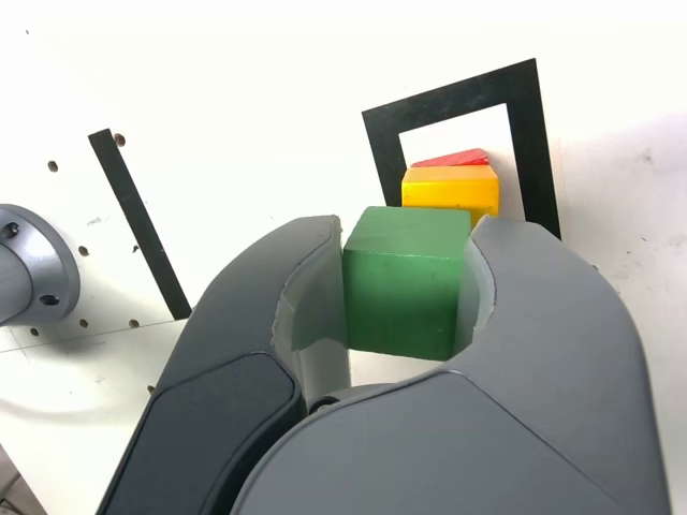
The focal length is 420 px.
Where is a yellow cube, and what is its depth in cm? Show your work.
Location: (451, 192)
Edge pixels: (403, 195), (498, 195)
Size in pixels = 498 - 403 = 95 px
Real size ~ 3.9 cm
Distance from the camera = focal length * real size / size in pixels = 420 * 3.9 / 95 = 17.2 cm
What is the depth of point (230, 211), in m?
0.290
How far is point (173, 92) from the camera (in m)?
0.268
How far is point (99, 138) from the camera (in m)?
0.291
